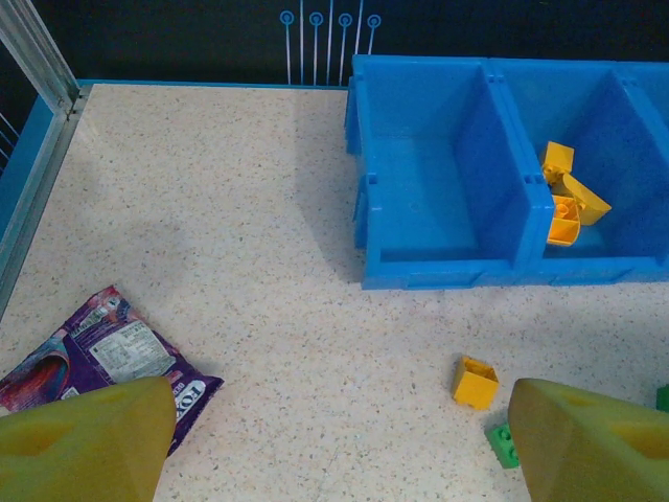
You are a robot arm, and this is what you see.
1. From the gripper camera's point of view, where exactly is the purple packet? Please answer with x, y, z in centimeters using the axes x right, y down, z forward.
(-19.7, 8.2, 34.9)
